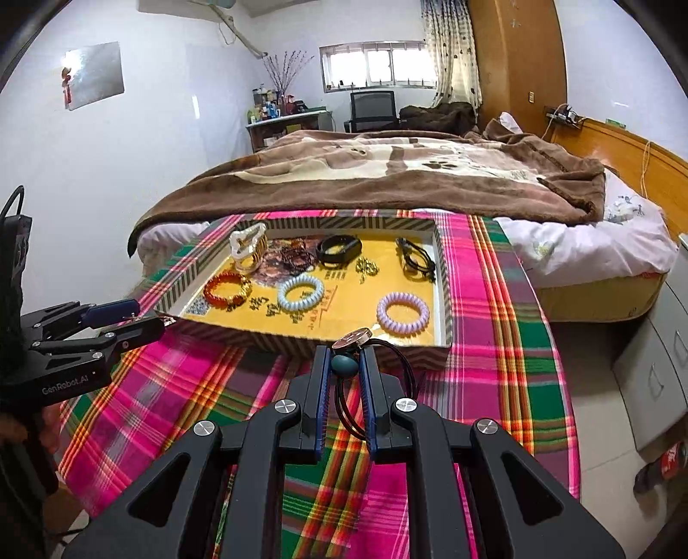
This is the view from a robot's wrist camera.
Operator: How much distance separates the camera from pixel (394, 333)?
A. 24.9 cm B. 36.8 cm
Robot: A
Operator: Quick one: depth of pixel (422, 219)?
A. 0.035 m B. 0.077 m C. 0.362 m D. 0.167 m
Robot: C
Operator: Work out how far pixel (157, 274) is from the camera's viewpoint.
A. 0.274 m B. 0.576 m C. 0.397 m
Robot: C
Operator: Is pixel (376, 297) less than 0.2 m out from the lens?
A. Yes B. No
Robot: B
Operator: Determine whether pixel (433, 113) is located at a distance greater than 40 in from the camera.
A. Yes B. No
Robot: A
